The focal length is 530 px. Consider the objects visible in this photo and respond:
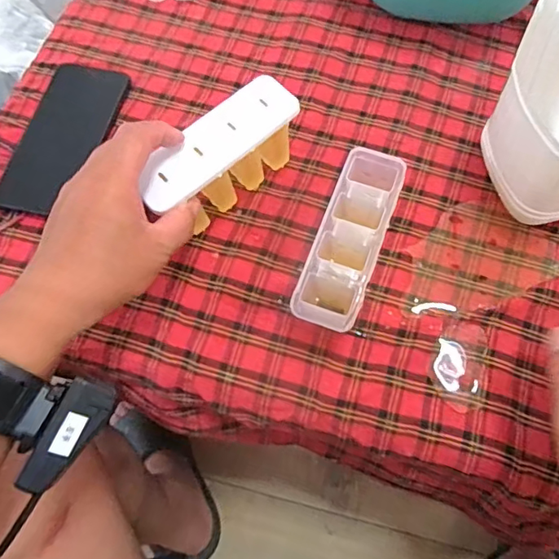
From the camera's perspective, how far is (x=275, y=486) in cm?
84.6

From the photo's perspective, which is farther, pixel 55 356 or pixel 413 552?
pixel 413 552

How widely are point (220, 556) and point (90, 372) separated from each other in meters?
0.48

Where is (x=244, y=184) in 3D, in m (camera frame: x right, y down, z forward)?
(-0.031, -0.089, 0.488)

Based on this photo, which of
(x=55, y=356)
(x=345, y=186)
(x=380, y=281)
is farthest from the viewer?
(x=380, y=281)

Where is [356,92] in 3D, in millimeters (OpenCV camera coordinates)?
(79, -192, 517)

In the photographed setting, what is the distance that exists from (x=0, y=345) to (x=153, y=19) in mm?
406

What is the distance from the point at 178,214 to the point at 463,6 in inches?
14.57

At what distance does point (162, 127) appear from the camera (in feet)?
1.29

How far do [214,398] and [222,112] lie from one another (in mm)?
232

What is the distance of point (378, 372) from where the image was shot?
42.9cm

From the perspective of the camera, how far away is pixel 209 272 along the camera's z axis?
0.47m

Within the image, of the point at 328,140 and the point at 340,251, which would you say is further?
the point at 328,140

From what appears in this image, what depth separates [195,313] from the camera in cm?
46.2

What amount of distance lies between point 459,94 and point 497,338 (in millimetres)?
250

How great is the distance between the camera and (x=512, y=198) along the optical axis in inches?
17.02

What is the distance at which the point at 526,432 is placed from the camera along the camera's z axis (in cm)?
40.0

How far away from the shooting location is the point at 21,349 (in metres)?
0.33

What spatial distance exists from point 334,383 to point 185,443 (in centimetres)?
51.1

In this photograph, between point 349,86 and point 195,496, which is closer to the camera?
point 349,86

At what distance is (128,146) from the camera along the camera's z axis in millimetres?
364

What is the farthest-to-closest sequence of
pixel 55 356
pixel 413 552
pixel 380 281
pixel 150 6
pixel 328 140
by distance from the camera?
pixel 413 552 → pixel 150 6 → pixel 328 140 → pixel 380 281 → pixel 55 356

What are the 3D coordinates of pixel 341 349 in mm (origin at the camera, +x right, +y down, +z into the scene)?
(52, 57, 441)
